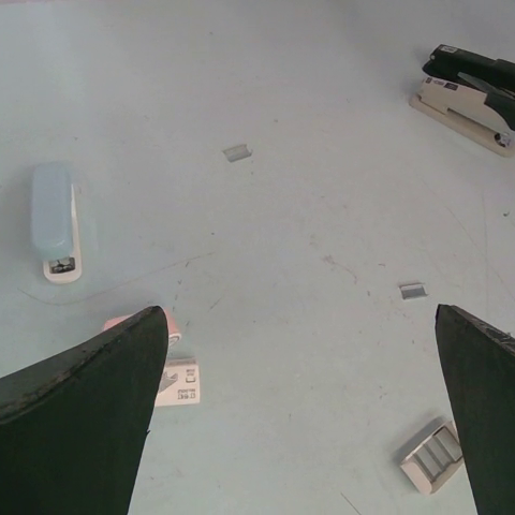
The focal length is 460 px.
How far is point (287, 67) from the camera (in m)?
0.587
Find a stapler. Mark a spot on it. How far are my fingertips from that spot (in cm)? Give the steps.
Where the fingertips would meet: at (301, 314), depth ~ 14.9 cm
Stapler: at (475, 88), depth ~ 58.3 cm
Forward = object depth - fingertip depth = 58.3 - 14.9 = 43.4 cm
Right of the fingertips ~ 21.7 cm
Down from the fingertips ~ -23.5 cm
Total distance = sqrt(forward**2 + right**2 + down**2) = sqrt(43.4**2 + 21.7**2 + (-23.5)**2) = 53.9 cm
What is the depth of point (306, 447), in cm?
37.4
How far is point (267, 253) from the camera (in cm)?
45.2
